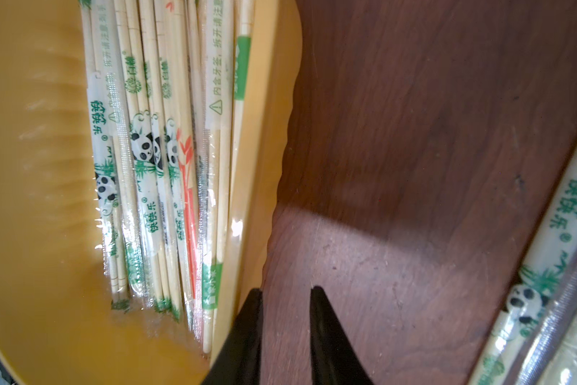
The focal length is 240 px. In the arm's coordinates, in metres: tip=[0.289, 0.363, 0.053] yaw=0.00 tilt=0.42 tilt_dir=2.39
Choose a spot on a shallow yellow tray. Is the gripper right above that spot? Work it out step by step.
Shallow yellow tray: pixel (24, 184)
Spot straight below the gripper: (315, 253)
Gap right in the picture ≈ -0.175 m
Gap up in the picture ≈ 0.029 m
Picture right, in the arm's axes = (cos(yaw), sin(yaw)) = (cos(0.00), sin(0.00)) = (1.000, 0.000)
Picture up, in the arm's axes = (-sin(yaw), cos(yaw)) = (0.000, 1.000)
Move = gap right × picture right + gap up × picture up = -0.175 × (1.000, 0.000) + 0.029 × (0.000, 1.000) = (-0.175, 0.029) m
New position = tip + move = (0.289, 0.363) + (-0.175, 0.029) = (0.114, 0.392) m
Length of the move = √((-0.175)² + 0.029²) = 0.177 m
Lined up (within 0.02 m)? 0.177 ≥ 0.02, so no
